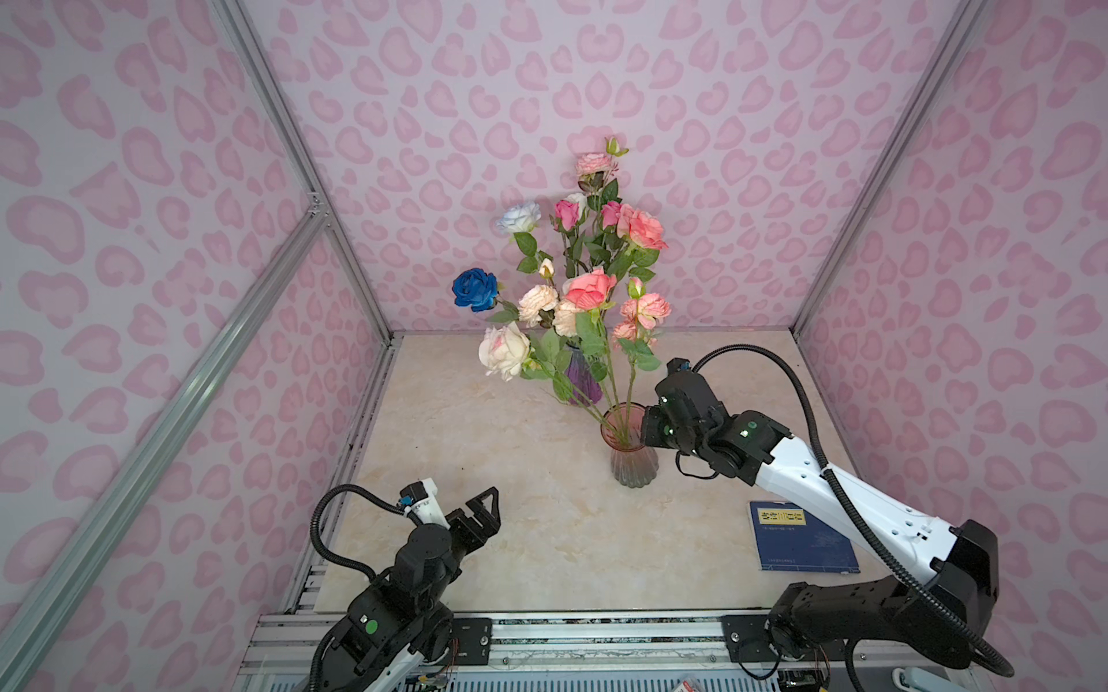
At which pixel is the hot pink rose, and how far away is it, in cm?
(609, 212), 82.8 cm
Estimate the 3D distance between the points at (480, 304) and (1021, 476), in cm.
89.2
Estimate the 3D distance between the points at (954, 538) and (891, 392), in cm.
61.1
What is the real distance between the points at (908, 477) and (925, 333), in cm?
29.4
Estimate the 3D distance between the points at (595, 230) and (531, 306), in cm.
29.2
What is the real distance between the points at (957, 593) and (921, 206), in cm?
77.1
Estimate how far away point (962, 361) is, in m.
0.762
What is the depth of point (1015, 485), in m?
0.675
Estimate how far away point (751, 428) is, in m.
0.539
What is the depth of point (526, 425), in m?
1.042
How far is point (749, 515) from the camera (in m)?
0.879
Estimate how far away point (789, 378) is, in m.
0.613
